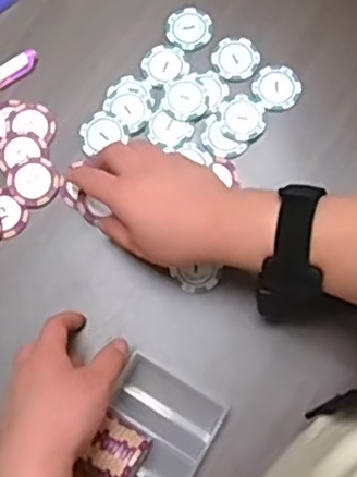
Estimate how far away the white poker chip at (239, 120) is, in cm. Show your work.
Edges: (242, 93), (242, 142)
True size ~ 3.9 cm
Size in pixels = 142 - 93 = 49 px
Focal length ~ 680 px
Depth = focal length * true size / size in pixels = 680 * 3.9 / 49 = 54.1 cm
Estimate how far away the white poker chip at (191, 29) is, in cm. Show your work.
Edges: (164, 29), (212, 29)
True size ~ 4.1 cm
Size in pixels = 212 - 164 = 48 px
Depth = focal length * true size / size in pixels = 680 * 4.1 / 48 = 58.1 cm
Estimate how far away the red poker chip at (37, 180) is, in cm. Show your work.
Edges: (13, 197), (55, 168)
True size ~ 3.9 cm
Size in pixels = sqrt((55 - 13)**2 + (197 - 168)**2) = 51 px
Depth = focal length * true size / size in pixels = 680 * 3.9 / 51 = 52.0 cm
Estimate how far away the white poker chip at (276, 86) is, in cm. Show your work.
Edges: (250, 88), (302, 88)
True size ~ 4.2 cm
Size in pixels = 302 - 250 = 52 px
Depth = focal length * true size / size in pixels = 680 * 4.2 / 52 = 54.9 cm
